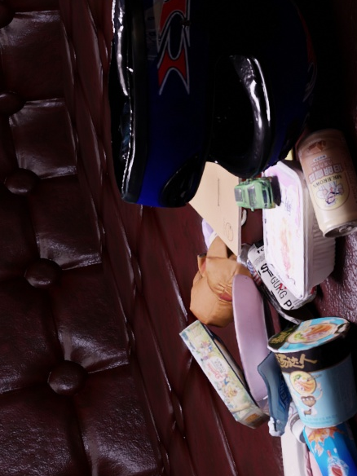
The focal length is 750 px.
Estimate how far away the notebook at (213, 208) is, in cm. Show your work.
Endpoints: (206, 162), (236, 255)
Actual span ~ 14.9 cm
Span in the image = sqrt((236 - 206)**2 + (255 - 162)**2) = 98 px
Depth = focal length * actual span / span in the image = 750 * 14.9 / 98 = 114.0 cm
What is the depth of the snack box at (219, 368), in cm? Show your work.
Endpoints: (190, 323), (258, 427)
Actual span ~ 21.6 cm
Span in the image = sqrt((258 - 190)**2 + (427 - 323)**2) = 124 px
Depth = focal length * actual span / span in the image = 750 * 21.6 / 124 = 130.6 cm
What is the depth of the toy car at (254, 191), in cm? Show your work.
Endpoints: (233, 193), (280, 193)
Actual span ~ 6.2 cm
Span in the image = 280 - 233 = 47 px
Depth = focal length * actual span / span in the image = 750 * 6.2 / 47 = 98.9 cm
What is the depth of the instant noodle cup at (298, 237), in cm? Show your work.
Endpoints: (265, 171), (319, 284)
Actual span ~ 16.5 cm
Span in the image = sqrt((319 - 265)**2 + (284 - 171)**2) = 125 px
Depth = focal length * actual span / span in the image = 750 * 16.5 / 125 = 99.0 cm
